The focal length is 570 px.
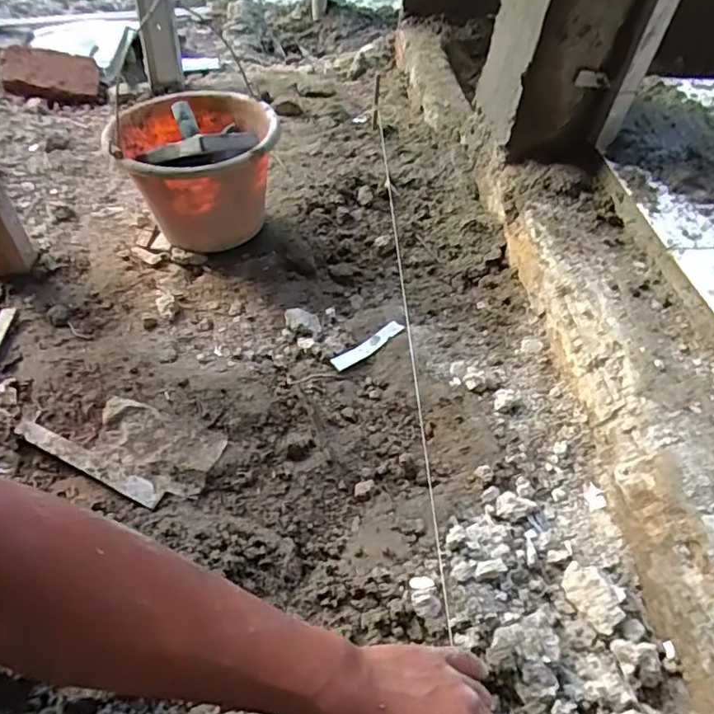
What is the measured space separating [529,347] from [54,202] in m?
0.790

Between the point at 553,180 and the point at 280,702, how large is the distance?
779mm

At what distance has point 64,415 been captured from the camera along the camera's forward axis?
26.58 inches

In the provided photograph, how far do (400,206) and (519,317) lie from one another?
0.322 meters

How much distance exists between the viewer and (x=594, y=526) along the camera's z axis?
2.046 feet

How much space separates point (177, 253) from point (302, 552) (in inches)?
19.91

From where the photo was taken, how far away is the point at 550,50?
0.791 metres

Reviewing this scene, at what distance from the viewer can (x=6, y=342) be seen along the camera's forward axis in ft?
2.418

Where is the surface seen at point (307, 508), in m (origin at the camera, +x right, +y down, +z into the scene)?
(-0.054, 0.166, 0.626)

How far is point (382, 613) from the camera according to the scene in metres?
0.546

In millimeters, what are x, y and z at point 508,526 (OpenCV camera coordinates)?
(163, 182, 612)

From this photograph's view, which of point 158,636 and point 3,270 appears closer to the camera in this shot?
point 158,636

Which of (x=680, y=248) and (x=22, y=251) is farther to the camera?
(x=22, y=251)

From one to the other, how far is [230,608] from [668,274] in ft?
2.207

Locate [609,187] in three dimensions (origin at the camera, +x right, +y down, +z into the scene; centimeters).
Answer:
(38.3, -25.7, 85.2)

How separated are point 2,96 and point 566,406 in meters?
1.269

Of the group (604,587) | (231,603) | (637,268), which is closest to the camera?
(231,603)

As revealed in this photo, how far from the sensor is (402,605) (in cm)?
54.7

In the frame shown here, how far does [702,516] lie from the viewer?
1.753 ft

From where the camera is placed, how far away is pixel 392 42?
1622 millimetres

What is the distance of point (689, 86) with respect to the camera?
1.066 meters

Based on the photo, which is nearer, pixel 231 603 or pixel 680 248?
pixel 231 603

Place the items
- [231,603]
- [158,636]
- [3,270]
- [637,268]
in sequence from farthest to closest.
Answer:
[3,270]
[637,268]
[231,603]
[158,636]
